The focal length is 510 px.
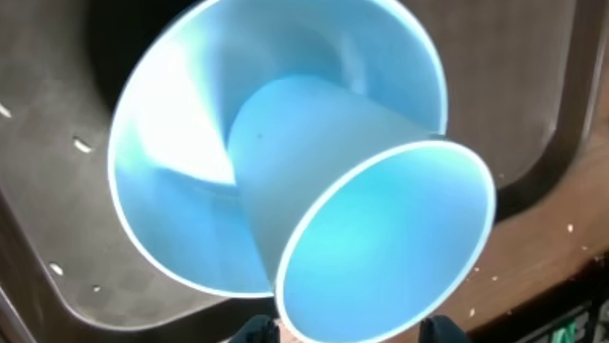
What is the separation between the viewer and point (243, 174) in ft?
0.587

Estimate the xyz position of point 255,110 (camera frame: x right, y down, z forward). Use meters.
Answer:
(-0.018, -0.023, 0.192)

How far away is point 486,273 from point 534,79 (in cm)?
14.0

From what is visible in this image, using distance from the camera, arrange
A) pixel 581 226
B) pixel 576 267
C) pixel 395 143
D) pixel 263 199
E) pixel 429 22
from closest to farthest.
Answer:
pixel 395 143 < pixel 263 199 < pixel 429 22 < pixel 581 226 < pixel 576 267

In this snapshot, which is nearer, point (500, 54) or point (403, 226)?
point (403, 226)

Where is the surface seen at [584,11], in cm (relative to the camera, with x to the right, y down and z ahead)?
(14.5, -8.3, 25.0)

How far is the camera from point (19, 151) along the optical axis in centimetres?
18.5

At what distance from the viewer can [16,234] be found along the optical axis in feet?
0.649

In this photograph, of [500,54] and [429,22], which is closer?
[429,22]

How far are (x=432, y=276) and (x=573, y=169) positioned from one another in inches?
7.99

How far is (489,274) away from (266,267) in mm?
243

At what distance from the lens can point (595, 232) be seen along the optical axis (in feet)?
1.214

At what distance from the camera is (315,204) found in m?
0.131

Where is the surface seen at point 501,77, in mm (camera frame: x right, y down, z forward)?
(102, -49, 255)

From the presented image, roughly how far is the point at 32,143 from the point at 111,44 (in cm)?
4.5

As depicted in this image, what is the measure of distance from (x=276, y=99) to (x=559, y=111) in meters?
0.185

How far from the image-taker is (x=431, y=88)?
0.609ft

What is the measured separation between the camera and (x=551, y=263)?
0.367 meters

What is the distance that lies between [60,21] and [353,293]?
5.22 inches

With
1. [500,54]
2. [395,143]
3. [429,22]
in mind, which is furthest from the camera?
[500,54]

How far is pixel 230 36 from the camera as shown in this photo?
188 millimetres

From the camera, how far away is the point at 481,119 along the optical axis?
0.264m

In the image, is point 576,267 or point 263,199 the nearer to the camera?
point 263,199
